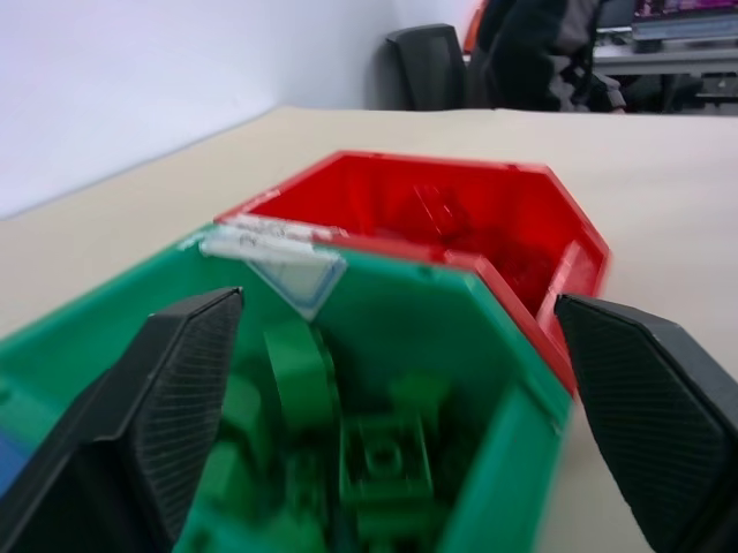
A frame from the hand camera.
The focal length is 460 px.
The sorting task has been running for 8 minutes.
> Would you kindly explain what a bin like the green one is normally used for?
It is normally used for storing and sorting small items.
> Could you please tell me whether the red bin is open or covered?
The red bin is open at the top.
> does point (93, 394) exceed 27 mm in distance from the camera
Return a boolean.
true
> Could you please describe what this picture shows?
Two dark gripper fingers are positioned over a green bin holding green block-like pieces, with a red bin holding red pieces behind it on a pale table.
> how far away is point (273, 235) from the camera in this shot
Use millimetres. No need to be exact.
208
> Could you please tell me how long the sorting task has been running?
The sorting task has been running for 8 minutes.
